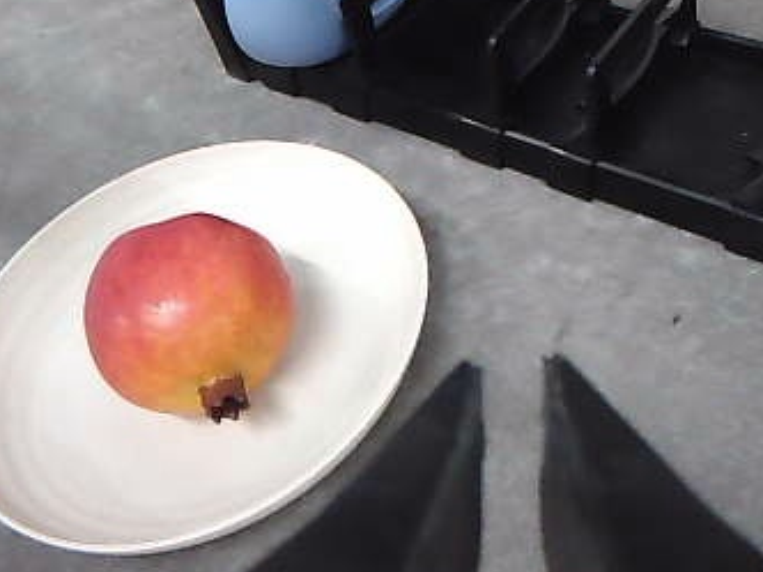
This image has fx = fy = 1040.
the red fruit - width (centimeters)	7.7
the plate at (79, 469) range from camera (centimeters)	41.2
